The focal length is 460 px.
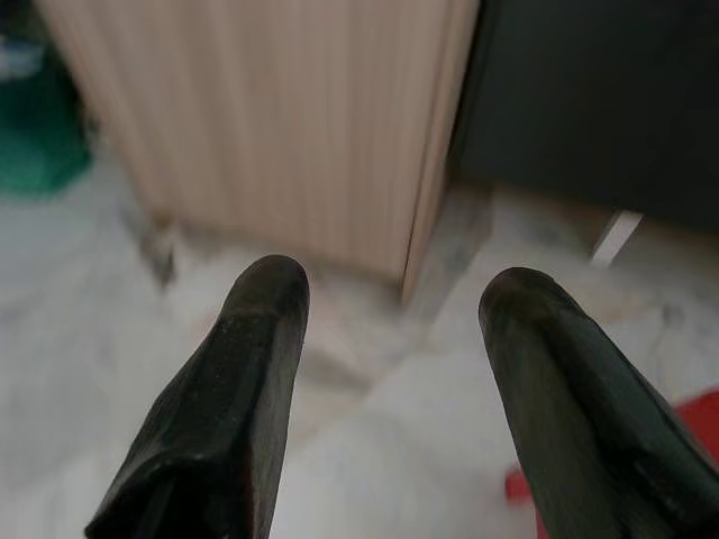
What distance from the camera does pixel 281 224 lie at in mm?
827

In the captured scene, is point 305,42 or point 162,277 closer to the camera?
point 305,42

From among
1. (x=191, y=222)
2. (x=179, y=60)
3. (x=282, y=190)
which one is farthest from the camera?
(x=191, y=222)

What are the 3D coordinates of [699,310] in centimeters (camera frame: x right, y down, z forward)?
(69.3, 8.6, 92.4)

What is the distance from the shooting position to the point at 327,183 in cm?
71.3

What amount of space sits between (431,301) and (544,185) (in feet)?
0.986

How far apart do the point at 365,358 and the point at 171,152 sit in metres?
0.495

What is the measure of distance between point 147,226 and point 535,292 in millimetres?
1052

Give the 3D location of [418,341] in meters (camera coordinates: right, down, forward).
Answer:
(0.109, 0.138, 0.857)

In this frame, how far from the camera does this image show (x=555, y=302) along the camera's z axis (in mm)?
81

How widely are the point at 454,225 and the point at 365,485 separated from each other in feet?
1.948

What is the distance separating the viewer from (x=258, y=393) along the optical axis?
0.199 ft

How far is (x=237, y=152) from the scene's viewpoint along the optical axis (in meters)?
0.726

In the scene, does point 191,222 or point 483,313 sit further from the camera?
point 191,222

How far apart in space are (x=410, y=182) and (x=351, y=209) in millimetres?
124

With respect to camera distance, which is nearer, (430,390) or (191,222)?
(430,390)

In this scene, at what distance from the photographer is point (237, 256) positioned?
96.9cm

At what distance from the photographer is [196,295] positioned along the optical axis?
902mm

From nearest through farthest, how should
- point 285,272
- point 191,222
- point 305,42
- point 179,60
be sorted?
point 285,272, point 305,42, point 179,60, point 191,222

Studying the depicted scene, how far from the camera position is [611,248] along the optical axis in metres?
0.949

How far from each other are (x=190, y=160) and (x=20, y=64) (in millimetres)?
486

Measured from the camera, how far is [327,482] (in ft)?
2.291

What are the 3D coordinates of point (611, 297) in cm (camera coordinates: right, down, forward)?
(51.8, 5.9, 93.5)
